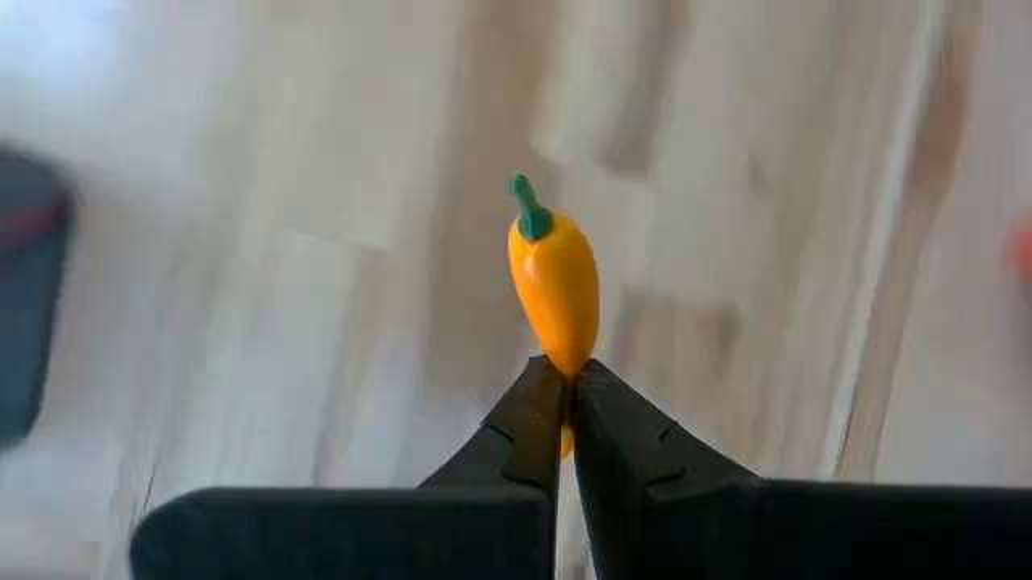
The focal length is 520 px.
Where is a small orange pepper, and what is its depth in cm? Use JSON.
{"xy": [553, 268], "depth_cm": 9.8}
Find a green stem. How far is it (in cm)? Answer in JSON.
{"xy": [536, 216], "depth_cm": 9.8}
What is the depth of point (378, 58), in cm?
19.8
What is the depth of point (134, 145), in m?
0.204
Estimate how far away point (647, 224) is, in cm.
19.0
